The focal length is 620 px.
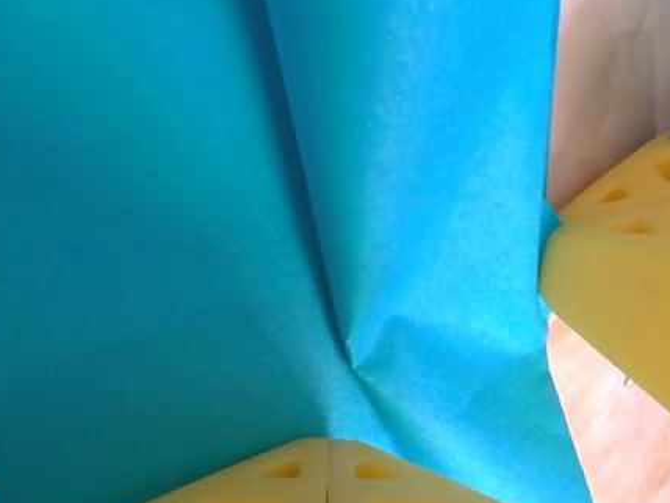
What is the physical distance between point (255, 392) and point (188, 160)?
0.032 meters

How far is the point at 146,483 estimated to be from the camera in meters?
0.075

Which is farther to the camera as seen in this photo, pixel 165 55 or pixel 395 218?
pixel 395 218

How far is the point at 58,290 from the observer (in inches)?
2.44

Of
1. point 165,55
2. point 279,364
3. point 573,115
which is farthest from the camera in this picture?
point 573,115

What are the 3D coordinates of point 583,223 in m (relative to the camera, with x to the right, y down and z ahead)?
(0.041, -0.005, 0.102)

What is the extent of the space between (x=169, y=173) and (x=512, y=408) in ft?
0.253

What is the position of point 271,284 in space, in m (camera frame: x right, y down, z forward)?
(-0.008, 0.004, 0.078)

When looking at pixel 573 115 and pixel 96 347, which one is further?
pixel 573 115

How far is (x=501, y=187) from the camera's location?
0.093m

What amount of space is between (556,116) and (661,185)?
21 mm

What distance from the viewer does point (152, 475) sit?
2.98 inches

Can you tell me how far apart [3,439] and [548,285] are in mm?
85

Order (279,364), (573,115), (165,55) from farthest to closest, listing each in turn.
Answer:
(573,115), (279,364), (165,55)

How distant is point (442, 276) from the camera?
94mm

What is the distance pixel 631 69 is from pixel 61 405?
11.4 cm

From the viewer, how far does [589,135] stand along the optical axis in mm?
115

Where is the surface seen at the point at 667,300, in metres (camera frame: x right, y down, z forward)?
(0.047, 0.007, 0.087)

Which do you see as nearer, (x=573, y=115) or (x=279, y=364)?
(x=279, y=364)

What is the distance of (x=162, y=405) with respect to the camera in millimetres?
73

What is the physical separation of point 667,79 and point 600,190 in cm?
3.7

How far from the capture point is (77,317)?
6.4cm

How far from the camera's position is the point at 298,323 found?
83mm
